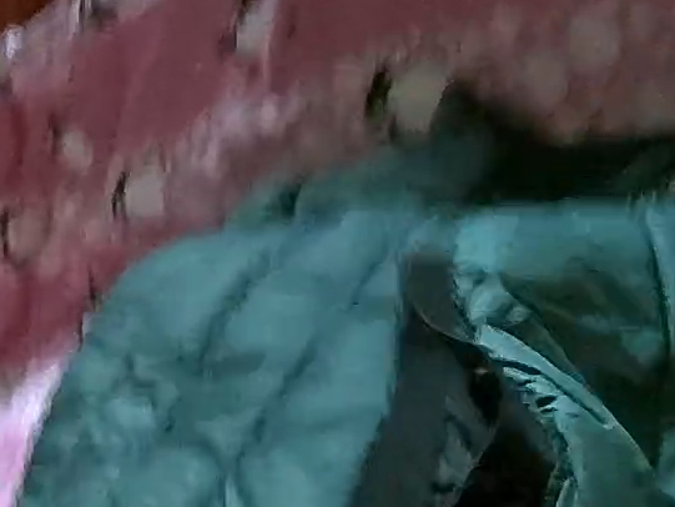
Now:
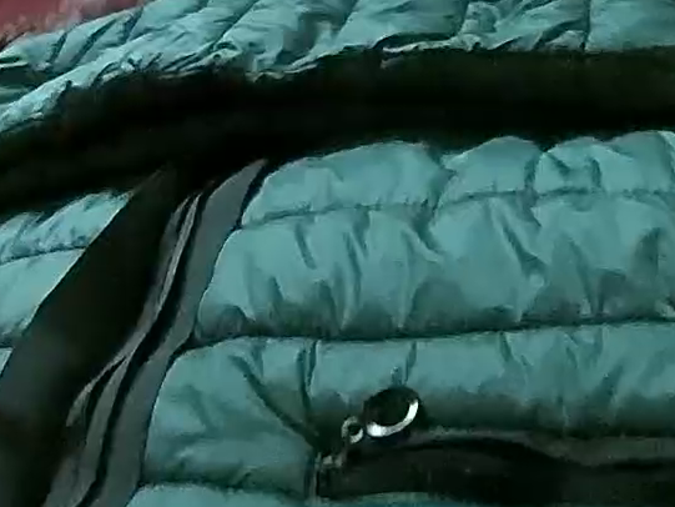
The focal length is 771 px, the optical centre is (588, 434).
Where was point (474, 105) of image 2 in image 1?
out of view
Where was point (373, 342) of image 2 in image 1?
out of view
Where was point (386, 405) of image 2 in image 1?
out of view
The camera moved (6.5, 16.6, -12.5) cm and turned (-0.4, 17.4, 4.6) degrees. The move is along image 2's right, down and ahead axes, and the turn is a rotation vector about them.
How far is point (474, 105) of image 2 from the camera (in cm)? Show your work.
Match in image 1: out of view, so can't triangulate
Estimated depth ≈ 23.4 cm
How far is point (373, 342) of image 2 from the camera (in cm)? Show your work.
Match in image 1: out of view, so can't triangulate
Estimated depth ≈ 17.8 cm
